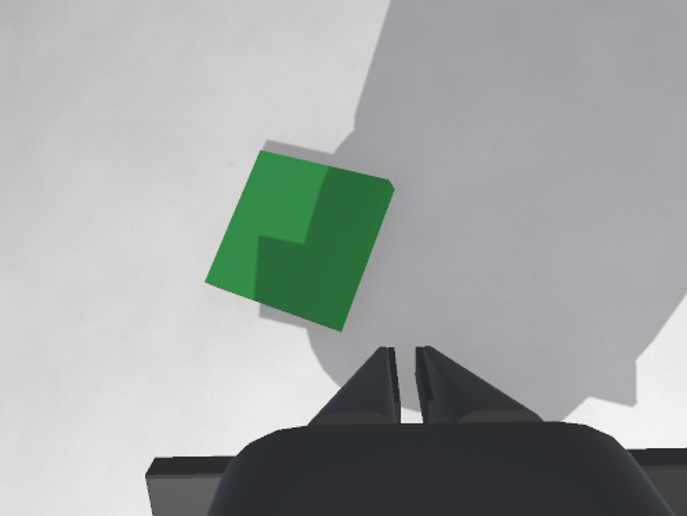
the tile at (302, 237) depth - 17.7 cm
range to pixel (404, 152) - 18.2 cm
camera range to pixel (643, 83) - 16.0 cm
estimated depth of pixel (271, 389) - 17.3 cm
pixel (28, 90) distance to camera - 26.0 cm
